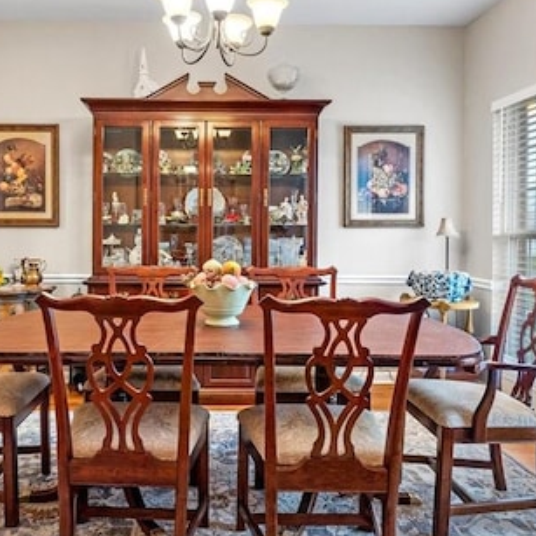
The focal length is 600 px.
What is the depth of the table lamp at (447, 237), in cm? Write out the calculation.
Edge pixels: (439, 219), (450, 269)
True size ≈ 36.8 cm
Apparent size = √((450 − 439)² + (269 − 219)²) = 51 px
Distance = focal length × true size ÷ apparent size = 600 × 36.8 ÷ 51 = 432.9 cm
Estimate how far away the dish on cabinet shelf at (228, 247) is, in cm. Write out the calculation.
Edge pixels: (212, 249), (249, 249)
True size ≈ 26.2 cm
Apparent size = 249 − 212 = 37 px
Distance = focal length × true size ÷ apparent size = 600 × 26.2 ÷ 37 = 424.9 cm
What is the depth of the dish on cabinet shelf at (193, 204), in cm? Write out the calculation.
Edge pixels: (184, 202), (226, 202)
True size ≈ 29.9 cm
Apparent size = 226 − 184 = 42 px
Distance = focal length × true size ÷ apparent size = 600 × 29.9 ÷ 42 = 427.1 cm
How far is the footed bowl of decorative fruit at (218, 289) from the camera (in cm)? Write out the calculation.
Edge pixels: (226, 260), (226, 327)
True size ≈ 27.9 cm
Apparent size = 327 − 260 = 67 px
Distance = focal length × true size ÷ apparent size = 600 × 27.9 ÷ 67 = 249.9 cm
